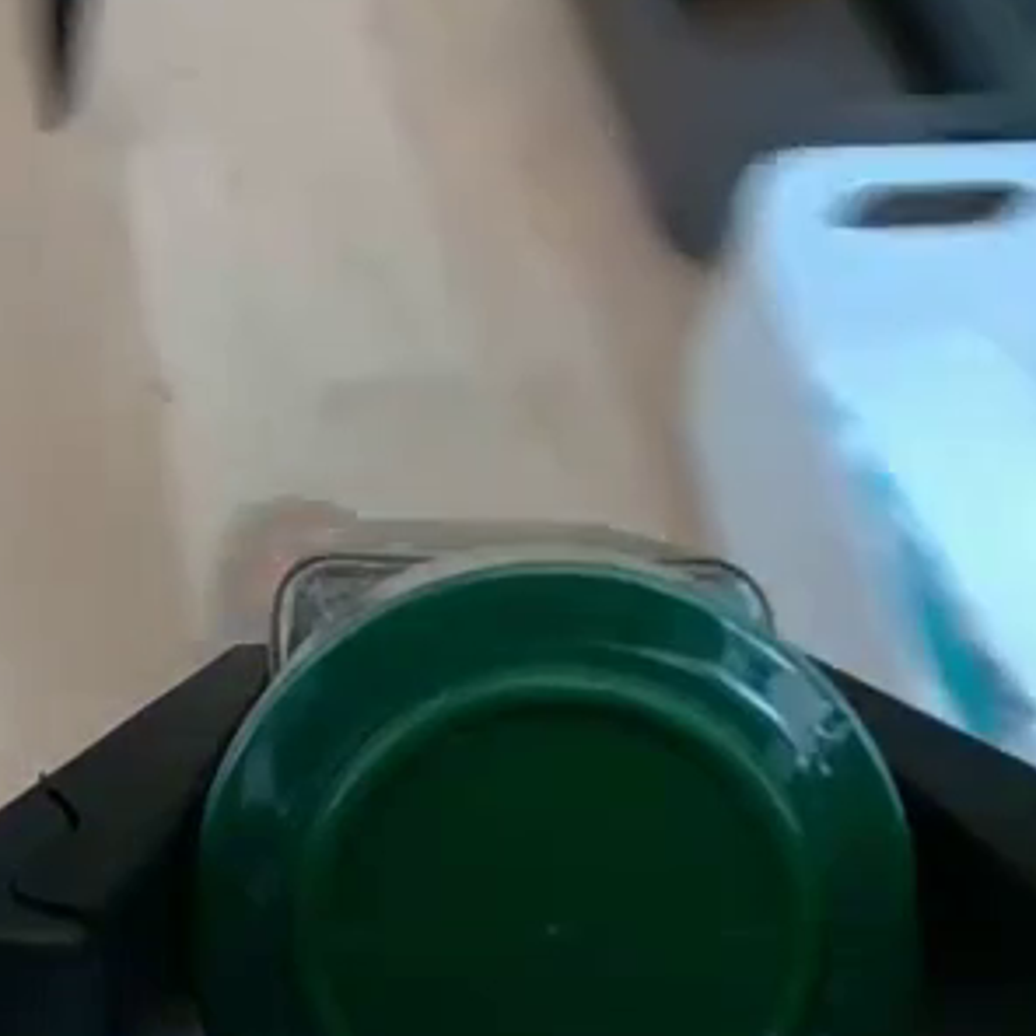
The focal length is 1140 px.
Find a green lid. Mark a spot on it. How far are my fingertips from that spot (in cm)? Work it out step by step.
Where the fingertips would meet: pixel (501, 686), depth ≈ 10.9 cm
Green lid: pixel (561, 866), depth ≈ 6.8 cm
Forward = object depth - fingertip depth = 6.8 - 10.9 = -4.1 cm
Right of the fingertips ≈ 0.0 cm
Down from the fingertips ≈ 0.4 cm
Straight-line distance = √(forward² + right² + down²) = √((-4.1)² + 0.0² + 0.4²) = 4.1 cm
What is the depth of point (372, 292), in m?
0.36
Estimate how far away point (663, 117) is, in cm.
36.6
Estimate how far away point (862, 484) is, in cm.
25.0
